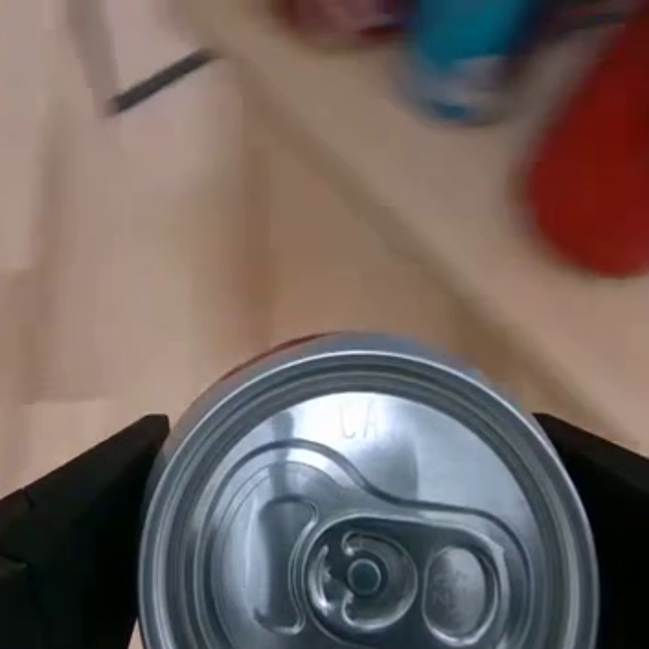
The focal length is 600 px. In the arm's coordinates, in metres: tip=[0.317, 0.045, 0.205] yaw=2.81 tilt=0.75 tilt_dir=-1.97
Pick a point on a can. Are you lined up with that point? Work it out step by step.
Can: pixel (364, 530)
Where the gripper would land if lowered straight down: (357, 436)
Gap right in the picture ≈ -0.003 m
Gap up in the picture ≈ -0.018 m
Picture right, in the arm's axes = (cos(yaw), sin(yaw)) = (cos(2.81), sin(2.81)) = (-0.946, 0.326)
Picture up, in the arm's axes = (-sin(yaw), cos(yaw)) = (-0.326, -0.946)
Move = gap right * picture right + gap up * picture up = -0.003 * (-0.946, 0.326) + (-0.018) * (-0.326, -0.946) = (0.009, 0.016) m
Goal = tip + move = (0.317, 0.045) + (0.009, 0.016) = (0.326, 0.061) m
Length of the move = sqrt(0.009^2 + 0.016^2) = 0.018 m
Lined up (within 0.02 m)? 0.018 < 0.02, so yes
